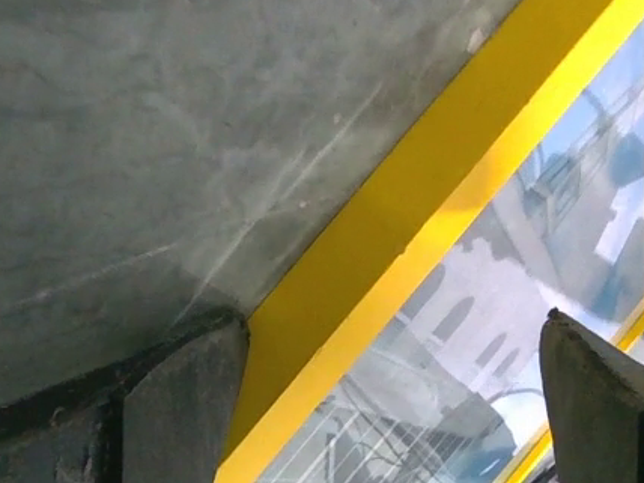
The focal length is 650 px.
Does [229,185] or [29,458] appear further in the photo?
[229,185]

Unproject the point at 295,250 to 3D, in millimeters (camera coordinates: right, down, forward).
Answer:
(-6, 2, 155)

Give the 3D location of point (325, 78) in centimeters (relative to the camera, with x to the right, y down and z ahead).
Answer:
(0.1, -3.1, 12.7)

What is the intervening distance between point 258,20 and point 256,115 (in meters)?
0.018

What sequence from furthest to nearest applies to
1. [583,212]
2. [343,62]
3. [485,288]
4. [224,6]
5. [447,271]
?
[583,212] → [485,288] → [447,271] → [343,62] → [224,6]

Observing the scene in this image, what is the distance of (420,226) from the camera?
5.81 inches

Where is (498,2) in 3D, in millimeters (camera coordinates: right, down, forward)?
(42, -56, 148)

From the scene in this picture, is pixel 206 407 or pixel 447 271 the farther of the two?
pixel 447 271

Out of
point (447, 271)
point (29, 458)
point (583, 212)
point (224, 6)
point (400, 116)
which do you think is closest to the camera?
point (29, 458)

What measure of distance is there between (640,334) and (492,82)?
44.0 centimetres

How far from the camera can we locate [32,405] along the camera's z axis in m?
0.094

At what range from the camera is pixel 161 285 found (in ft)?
0.435

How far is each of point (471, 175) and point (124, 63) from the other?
0.266ft

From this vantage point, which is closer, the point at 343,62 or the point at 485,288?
the point at 343,62

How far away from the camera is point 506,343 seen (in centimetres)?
28.7

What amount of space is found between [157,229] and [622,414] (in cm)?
8.4

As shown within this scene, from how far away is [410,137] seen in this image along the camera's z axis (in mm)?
154

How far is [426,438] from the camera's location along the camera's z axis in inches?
11.38

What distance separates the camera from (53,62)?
0.303 feet

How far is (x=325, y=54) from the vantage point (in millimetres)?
123

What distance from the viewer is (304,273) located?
0.507 ft

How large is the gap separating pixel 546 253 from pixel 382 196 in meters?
0.124
